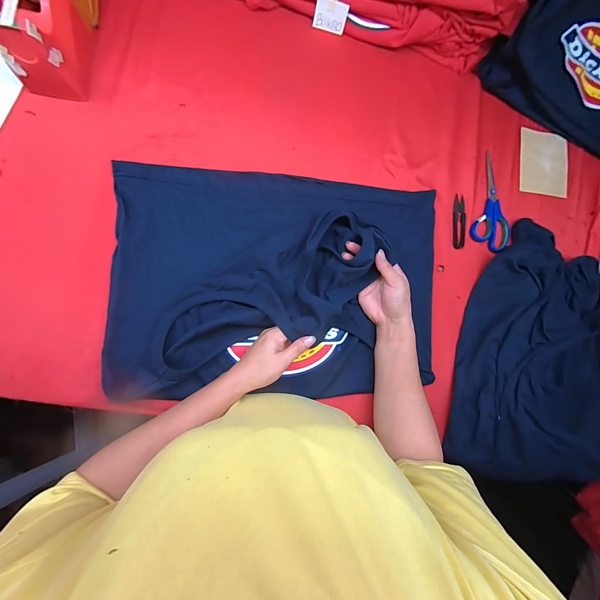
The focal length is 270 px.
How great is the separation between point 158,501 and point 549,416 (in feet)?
1.872

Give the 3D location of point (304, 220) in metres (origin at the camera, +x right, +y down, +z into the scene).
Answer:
(0.007, -0.126, 0.427)

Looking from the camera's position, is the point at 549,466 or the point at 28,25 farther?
the point at 549,466

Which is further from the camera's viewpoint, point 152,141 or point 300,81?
point 300,81

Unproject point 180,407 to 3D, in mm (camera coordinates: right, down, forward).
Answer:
(-153, 138, 343)

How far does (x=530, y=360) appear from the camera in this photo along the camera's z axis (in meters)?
0.451

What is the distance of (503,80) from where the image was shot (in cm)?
47.7

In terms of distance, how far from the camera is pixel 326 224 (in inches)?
16.07

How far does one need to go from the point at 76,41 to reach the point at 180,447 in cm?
54.4

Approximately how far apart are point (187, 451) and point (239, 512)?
7.4 cm

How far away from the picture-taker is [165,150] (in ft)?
1.349

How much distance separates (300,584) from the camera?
15.6 centimetres

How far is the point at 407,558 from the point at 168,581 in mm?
148

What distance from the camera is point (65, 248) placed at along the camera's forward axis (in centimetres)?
37.6

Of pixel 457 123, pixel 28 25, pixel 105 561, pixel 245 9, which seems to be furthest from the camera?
pixel 457 123

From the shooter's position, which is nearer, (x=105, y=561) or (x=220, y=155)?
(x=105, y=561)

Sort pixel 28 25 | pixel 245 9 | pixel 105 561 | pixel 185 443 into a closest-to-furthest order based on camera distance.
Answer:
1. pixel 105 561
2. pixel 185 443
3. pixel 28 25
4. pixel 245 9

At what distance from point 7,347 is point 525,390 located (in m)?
0.782

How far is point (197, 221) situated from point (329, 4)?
1.376 ft

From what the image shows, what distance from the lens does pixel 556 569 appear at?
616mm

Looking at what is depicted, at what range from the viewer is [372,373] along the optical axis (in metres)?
0.429

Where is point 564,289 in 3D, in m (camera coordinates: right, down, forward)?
(0.455, -0.018, 0.458)

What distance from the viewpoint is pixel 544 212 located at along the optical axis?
53.0 centimetres
